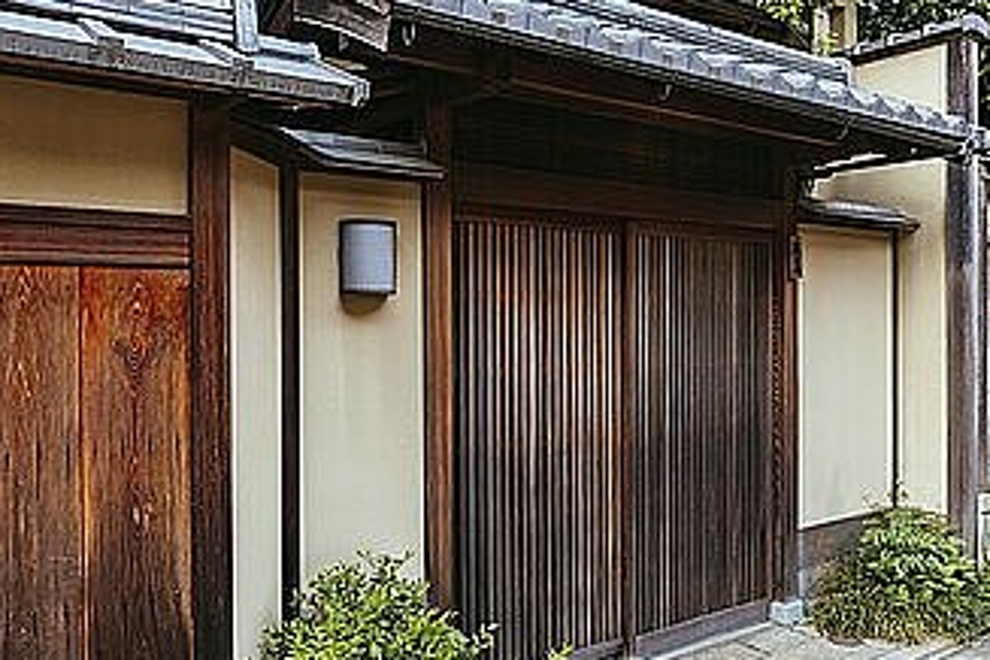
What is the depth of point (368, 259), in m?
4.750
